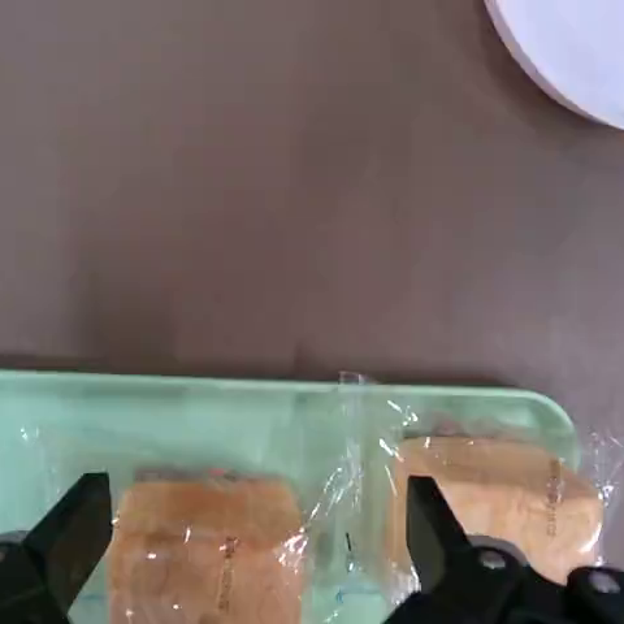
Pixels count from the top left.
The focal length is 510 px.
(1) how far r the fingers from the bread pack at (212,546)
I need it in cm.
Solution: 4.0 cm from the fingertips.
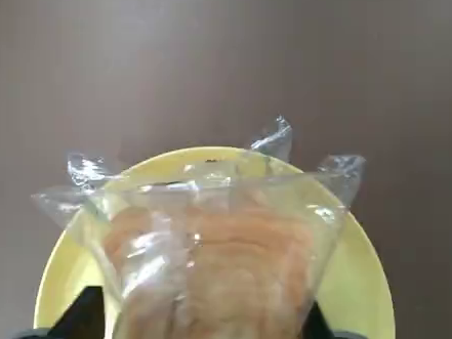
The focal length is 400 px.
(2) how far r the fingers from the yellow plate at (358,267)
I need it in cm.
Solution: 10.3 cm from the fingertips.
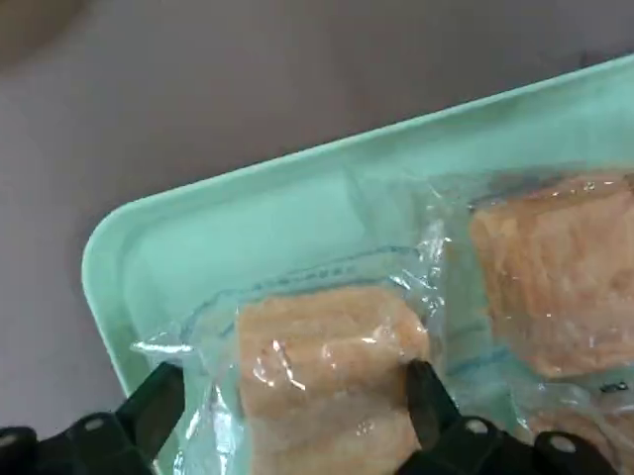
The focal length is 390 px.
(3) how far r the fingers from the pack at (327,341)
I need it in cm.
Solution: 2.6 cm from the fingertips.
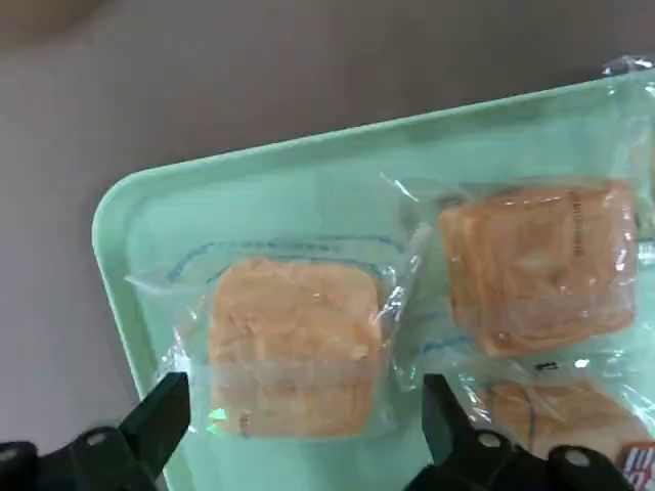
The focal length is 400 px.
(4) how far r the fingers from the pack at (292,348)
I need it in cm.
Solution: 2.0 cm from the fingertips.
